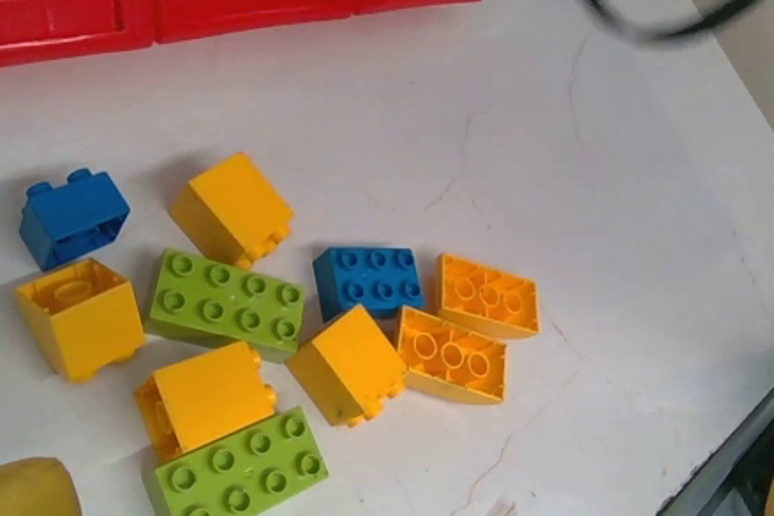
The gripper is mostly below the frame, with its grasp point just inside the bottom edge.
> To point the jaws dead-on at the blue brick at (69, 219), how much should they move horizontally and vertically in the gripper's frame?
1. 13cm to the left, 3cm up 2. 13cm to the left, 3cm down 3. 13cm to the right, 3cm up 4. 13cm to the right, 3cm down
2.
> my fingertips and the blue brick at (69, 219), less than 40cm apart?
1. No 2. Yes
2.
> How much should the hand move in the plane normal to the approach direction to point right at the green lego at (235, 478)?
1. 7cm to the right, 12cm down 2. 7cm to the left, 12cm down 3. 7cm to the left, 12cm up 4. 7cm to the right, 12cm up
2.
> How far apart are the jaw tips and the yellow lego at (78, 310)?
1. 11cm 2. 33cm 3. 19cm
3.
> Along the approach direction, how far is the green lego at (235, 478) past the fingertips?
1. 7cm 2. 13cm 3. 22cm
2.
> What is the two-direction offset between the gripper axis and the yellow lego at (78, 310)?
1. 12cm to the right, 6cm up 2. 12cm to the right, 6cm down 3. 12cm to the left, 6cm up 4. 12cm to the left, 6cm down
4.
